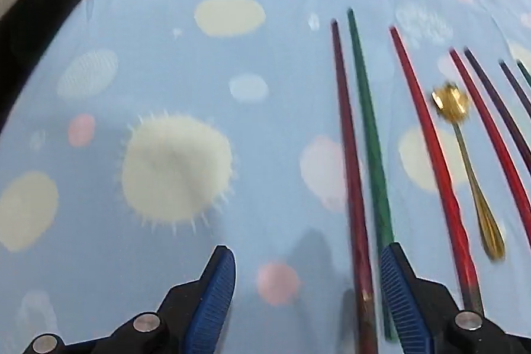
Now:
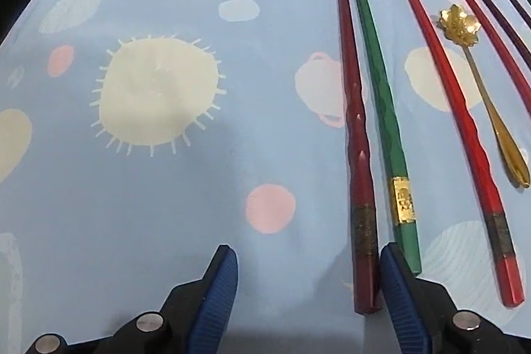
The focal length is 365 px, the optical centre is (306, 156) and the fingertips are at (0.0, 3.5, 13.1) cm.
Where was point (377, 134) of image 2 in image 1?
[372, 219]
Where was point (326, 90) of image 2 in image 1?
[328, 175]
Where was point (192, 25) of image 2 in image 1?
[205, 103]
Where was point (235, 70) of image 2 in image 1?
[245, 151]
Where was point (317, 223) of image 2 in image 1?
[318, 299]
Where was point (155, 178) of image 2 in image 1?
[177, 254]
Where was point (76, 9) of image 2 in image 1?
[93, 73]
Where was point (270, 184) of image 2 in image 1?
[278, 264]
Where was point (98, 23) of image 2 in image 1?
[116, 94]
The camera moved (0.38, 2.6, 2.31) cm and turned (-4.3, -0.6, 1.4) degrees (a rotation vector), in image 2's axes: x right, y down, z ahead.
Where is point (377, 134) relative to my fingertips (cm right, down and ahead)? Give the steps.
In image 1: (372, 219)
Lens distortion: small
With the camera's turn undone = (372, 219) rotated by (4.3, 0.6, -1.4) degrees = (376, 190)
Disparity in y = 190 - 134 = 56 px
Pixels from centre = 190 - 156 = 34 px
Depth = (focal length × move down - pixels from centre × move ahead) / disparity = (365 × 2.6 - 34 × 2.31) / 56 = (949 - 78.54) / 56 = 870.46 / 56 = 15.5 cm
Right of the camera = (x - centre x) × depth / focal length = (377 - 306) × 15.5 / 365 = 3.0 cm
Down from the camera = (y - centre y) × depth / focal length = (134 - 156) × 15.5 / 365 = -0.9 cm
Offset = (right, down, depth) - fingertips = (3.0, -0.9, 15.5) - (0.0, 3.5, 13.1) = (3.0, -4.4, 2.4) cm
Between the fingers? no
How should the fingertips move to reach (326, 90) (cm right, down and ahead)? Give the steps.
In image 1: (328, 175)
Lens distortion: small
With the camera's turn undone = (328, 175) rotated by (4.3, 0.6, -1.4) degrees = (332, 147)
Disparity in y = 147 - 90 = 57 px
Pixels from centre = 147 - 156 = -9 px
Depth = (focal length × move down - pixels from centre × move ahead) / disparity = (365 × 2.6 - (-9) × 2.31) / 57 = (949 - (-20.79)) / 57 = 969.79 / 57 = 17.0 cm
Right of the camera = (x - centre x) × depth / focal length = (326 - 306) × 17.0 / 365 = 0.9 cm
Down from the camera = (y - centre y) × depth / focal length = (90 - 156) × 17.0 / 365 = -3.1 cm
Offset = (right, down, depth) - fingertips = (0.9, -3.1, 17.0) - (0.0, 3.5, 13.1) = (0.9, -6.6, 3.9) cm
Between the fingers? no
